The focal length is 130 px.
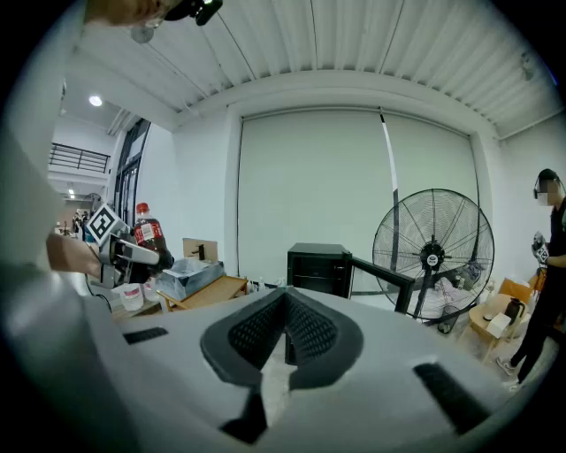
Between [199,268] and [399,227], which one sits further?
[199,268]

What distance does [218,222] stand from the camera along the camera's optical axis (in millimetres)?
1371

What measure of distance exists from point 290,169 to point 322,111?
0.84 meters

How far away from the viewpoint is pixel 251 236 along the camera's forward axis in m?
1.52

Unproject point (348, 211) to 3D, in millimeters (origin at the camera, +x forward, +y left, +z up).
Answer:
(1272, -644, 126)

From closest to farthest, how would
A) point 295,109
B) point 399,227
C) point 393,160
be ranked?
point 399,227 → point 393,160 → point 295,109

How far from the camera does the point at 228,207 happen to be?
1426 mm

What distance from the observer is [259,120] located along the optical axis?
146.1cm

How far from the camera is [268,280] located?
58.42 inches

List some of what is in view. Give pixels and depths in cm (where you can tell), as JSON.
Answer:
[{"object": "fridge", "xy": [319, 269], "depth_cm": 87.7}, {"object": "bottle", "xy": [146, 236]}]

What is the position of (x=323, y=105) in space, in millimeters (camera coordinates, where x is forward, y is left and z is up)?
(1257, -467, 1424)

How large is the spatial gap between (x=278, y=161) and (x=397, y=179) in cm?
132.5

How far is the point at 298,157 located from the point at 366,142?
30.91 inches

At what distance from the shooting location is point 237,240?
5.129 ft

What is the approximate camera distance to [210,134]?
54.67 inches

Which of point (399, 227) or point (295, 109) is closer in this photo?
point (399, 227)

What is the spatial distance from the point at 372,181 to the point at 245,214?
1.45 m

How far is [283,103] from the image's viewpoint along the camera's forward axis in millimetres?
1299
